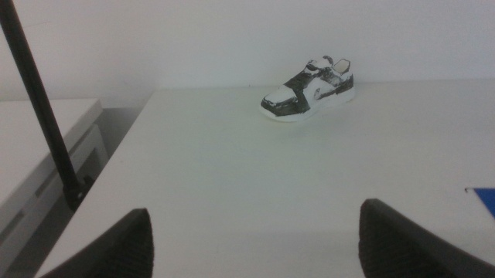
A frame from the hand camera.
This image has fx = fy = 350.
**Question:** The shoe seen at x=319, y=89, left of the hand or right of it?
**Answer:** right

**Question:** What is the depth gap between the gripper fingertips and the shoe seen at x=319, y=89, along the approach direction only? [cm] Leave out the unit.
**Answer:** 41.2

